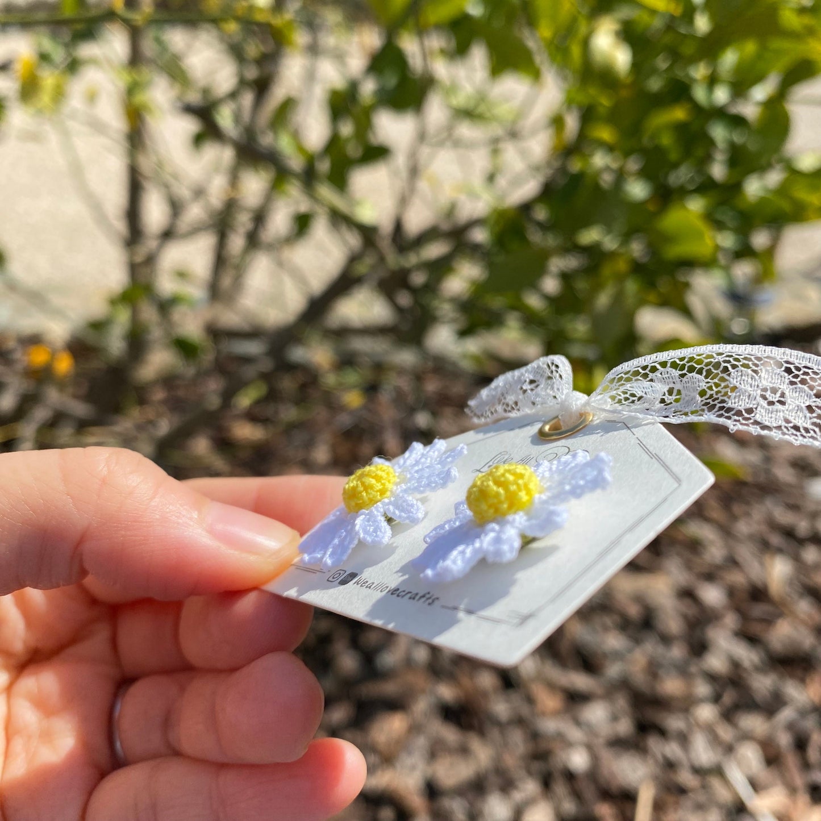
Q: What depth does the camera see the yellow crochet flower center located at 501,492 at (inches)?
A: It's about 6.4in away.
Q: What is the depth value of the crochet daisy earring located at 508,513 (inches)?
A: Approximately 6.4in.
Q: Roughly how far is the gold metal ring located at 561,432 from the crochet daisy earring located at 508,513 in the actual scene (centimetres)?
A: Approximately 2.3cm.
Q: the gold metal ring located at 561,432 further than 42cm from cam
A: no
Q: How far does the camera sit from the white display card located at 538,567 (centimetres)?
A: I'd say 15.8cm.
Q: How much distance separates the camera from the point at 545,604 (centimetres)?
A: Somewhere near 15.1cm.
